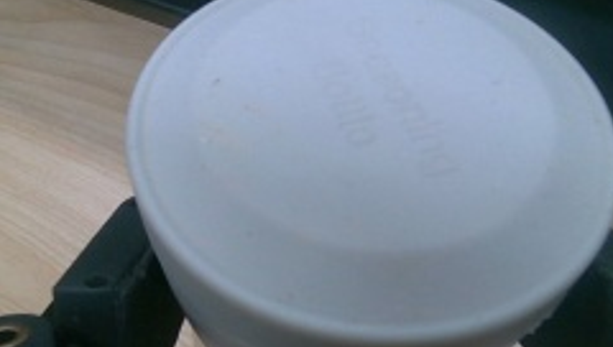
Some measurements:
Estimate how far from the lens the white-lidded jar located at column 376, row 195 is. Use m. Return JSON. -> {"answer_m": 0.059}
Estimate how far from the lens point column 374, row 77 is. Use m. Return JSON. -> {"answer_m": 0.069}
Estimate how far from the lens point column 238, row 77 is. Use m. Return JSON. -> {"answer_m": 0.069}
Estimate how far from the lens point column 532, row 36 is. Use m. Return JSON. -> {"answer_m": 0.074}
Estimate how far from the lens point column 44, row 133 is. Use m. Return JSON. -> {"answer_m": 0.226}
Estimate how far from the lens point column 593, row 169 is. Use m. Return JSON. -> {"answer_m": 0.062}
